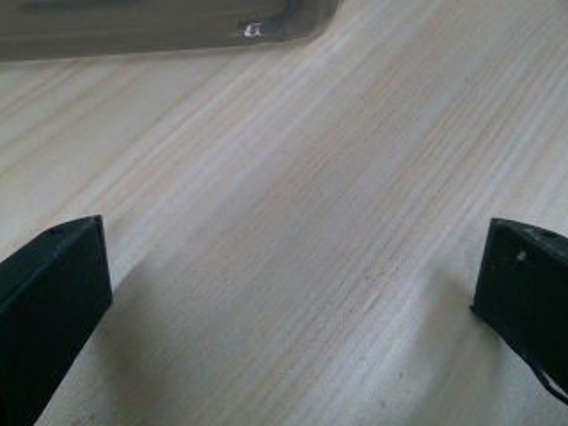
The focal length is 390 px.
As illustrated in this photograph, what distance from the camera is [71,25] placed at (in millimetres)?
139

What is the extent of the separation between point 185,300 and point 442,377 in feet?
0.214

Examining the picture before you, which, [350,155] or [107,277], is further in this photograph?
[350,155]

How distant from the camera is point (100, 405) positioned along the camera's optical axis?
87mm

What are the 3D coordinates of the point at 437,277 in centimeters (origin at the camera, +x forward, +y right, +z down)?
(10.5, 4.0, 1.7)

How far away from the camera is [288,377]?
9.2 cm

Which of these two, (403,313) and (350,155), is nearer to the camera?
(403,313)

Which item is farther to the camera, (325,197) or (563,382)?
(325,197)

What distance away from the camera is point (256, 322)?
9.7cm

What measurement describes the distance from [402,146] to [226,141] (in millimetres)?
55

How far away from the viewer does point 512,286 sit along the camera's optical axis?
83 millimetres

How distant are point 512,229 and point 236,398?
7.1 cm

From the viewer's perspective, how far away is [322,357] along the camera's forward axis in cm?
9.4

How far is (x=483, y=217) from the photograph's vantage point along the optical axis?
0.113m

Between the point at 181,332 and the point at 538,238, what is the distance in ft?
0.266

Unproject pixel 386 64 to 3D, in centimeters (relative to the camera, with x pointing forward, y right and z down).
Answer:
(13.7, 3.6, -5.2)

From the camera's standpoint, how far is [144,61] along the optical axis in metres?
0.134
